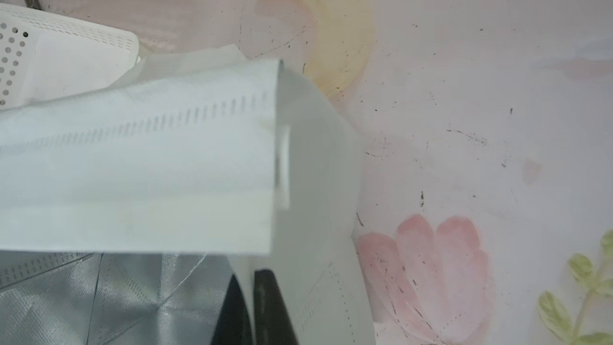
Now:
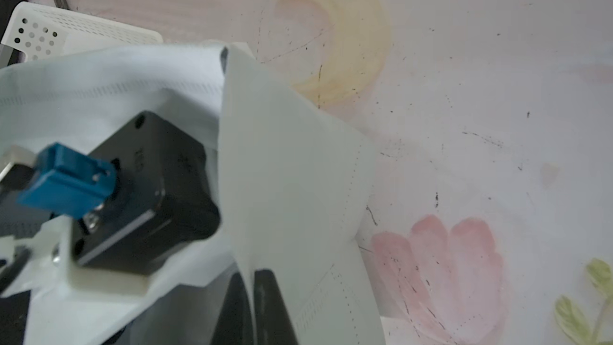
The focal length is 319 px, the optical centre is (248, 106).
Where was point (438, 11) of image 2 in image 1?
[421, 6]
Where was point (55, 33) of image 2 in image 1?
[25, 34]
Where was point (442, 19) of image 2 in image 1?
[425, 15]
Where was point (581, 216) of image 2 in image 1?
[563, 211]
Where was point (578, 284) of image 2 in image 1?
[560, 279]
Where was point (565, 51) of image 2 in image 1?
[547, 46]
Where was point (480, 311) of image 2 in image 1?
[466, 309]
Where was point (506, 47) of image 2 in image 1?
[489, 43]
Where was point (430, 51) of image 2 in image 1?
[413, 48]
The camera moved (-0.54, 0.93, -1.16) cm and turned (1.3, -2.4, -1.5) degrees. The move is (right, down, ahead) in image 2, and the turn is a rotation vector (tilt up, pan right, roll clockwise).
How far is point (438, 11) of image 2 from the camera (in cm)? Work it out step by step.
Same point in image 1: (421, 6)
Lens distortion: small, but non-square pixels can throw off triangulation
Depth ≈ 32.6 cm
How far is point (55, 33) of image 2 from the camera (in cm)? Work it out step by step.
Same point in image 1: (25, 34)
Lens distortion: small
Corrected for the turn = (25, 34) rotated by (-1.3, 2.4, 1.5) degrees = (47, 38)
Disparity in x = 47 − 55 = -8 px, too small to triangulate
Depth ≈ 51.9 cm
